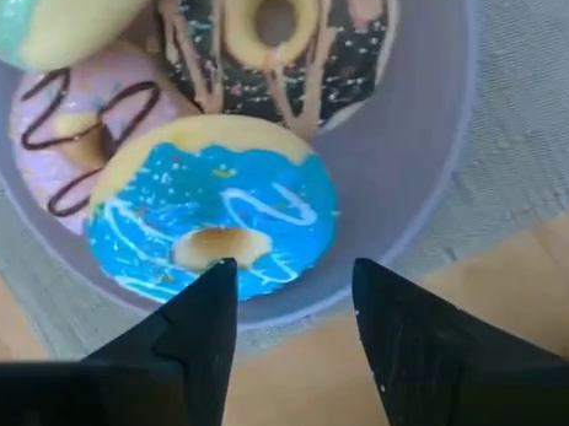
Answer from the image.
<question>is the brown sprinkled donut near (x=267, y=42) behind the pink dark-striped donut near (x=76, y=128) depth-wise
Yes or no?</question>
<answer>No.</answer>
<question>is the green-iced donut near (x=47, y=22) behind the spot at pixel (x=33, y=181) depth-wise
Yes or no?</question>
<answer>No.</answer>
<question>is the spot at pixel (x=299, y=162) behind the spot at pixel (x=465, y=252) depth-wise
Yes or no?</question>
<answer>No.</answer>
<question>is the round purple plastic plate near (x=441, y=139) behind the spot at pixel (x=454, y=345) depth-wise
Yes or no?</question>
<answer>Yes.</answer>
